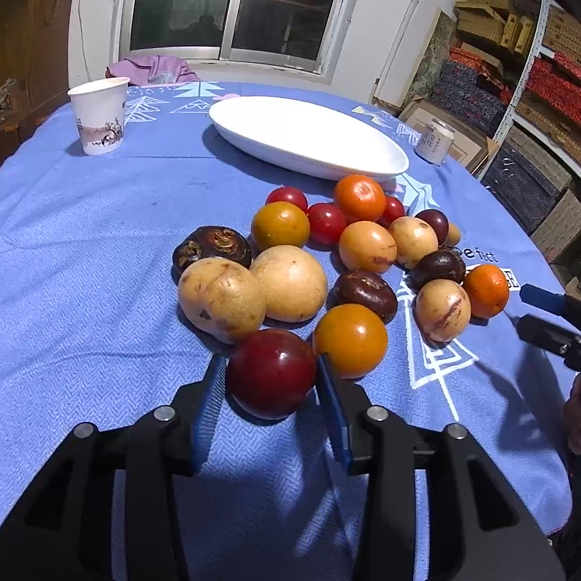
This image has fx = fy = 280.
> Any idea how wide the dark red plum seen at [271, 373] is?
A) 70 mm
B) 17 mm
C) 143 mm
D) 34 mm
D
